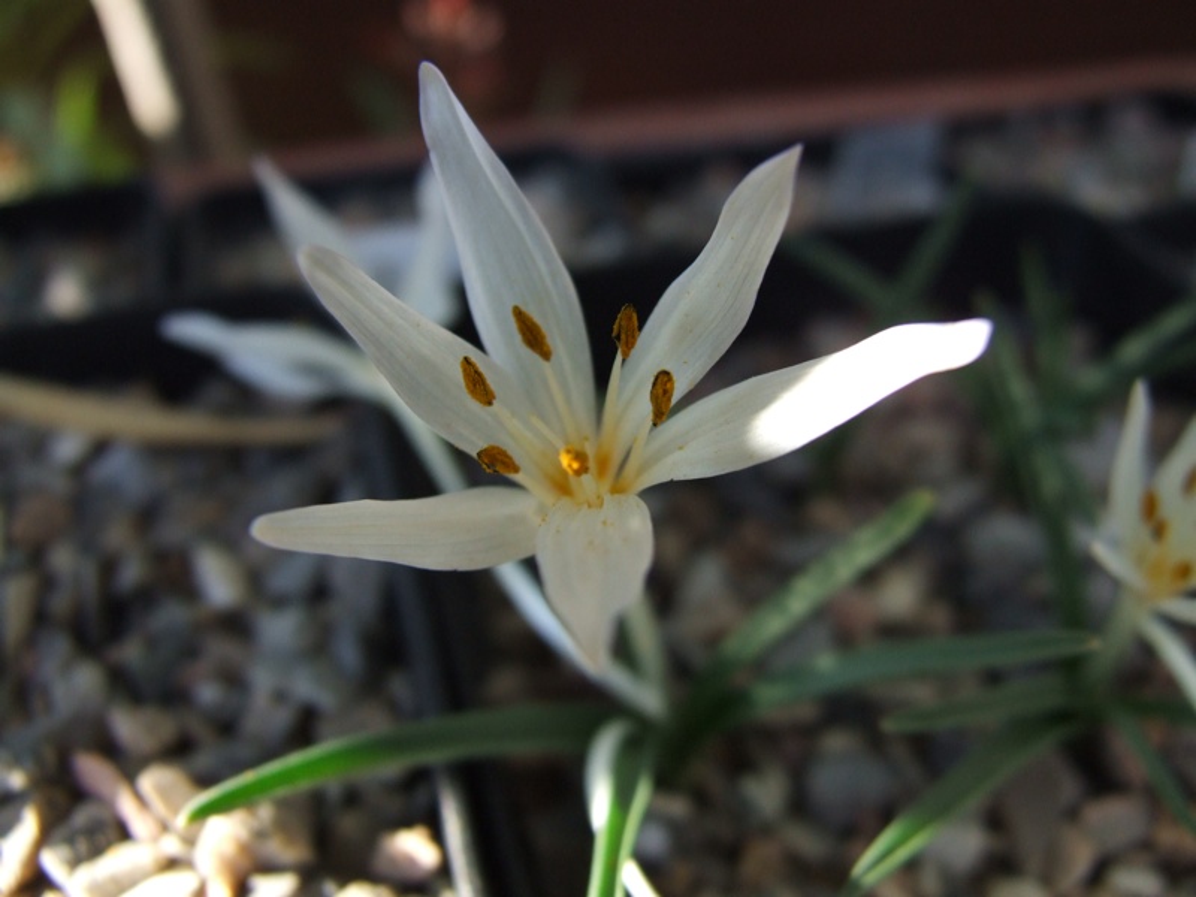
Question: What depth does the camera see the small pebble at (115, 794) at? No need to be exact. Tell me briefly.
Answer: It's roughly 0.10 m from the lens.

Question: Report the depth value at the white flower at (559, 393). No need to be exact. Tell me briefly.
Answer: 0.09 m.

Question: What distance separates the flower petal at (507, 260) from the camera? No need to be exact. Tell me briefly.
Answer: 0.08 m or so.

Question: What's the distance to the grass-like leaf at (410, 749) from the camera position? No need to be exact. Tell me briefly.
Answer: Its depth is about 0.09 m.

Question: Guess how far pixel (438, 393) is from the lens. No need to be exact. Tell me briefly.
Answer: I'd say 0.08 m.

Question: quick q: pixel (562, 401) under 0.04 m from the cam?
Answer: no

